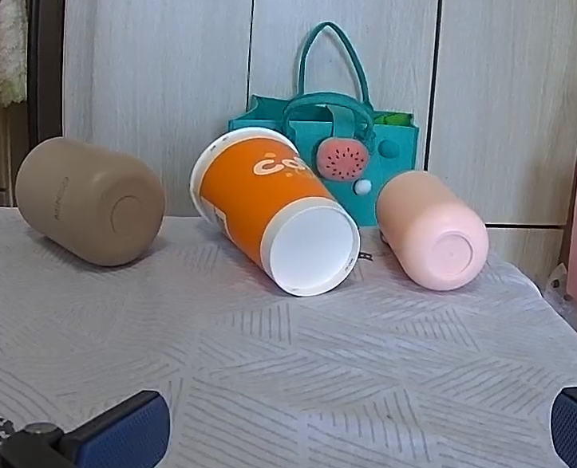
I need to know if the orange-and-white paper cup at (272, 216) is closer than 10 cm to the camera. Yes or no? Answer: no
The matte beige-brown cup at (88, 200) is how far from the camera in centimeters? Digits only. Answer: 35.2
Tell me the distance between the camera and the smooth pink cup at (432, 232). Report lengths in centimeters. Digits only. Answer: 35.5
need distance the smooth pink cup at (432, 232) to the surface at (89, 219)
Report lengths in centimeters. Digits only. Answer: 21.1
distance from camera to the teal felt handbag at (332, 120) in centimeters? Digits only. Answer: 93.3
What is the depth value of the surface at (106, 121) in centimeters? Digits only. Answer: 105.6
